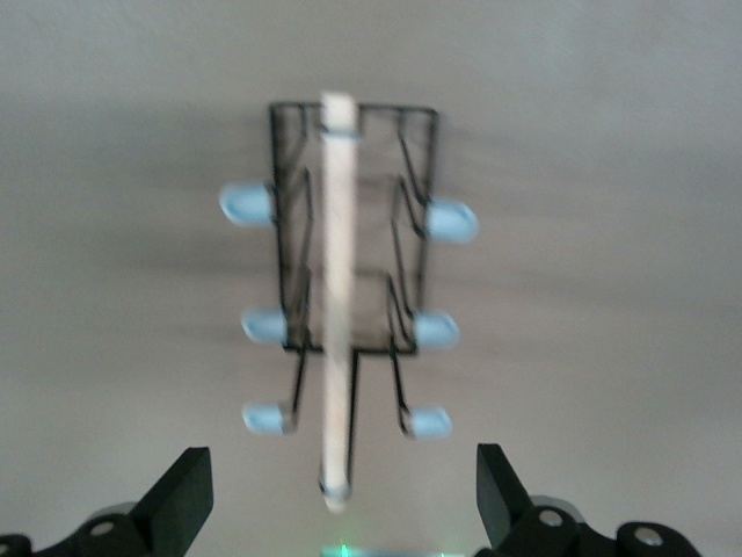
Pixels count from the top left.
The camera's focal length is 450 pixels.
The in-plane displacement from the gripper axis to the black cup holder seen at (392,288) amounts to 1.0 inches right and 1.4 inches up.
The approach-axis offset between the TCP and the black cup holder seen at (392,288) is 10.2 inches.
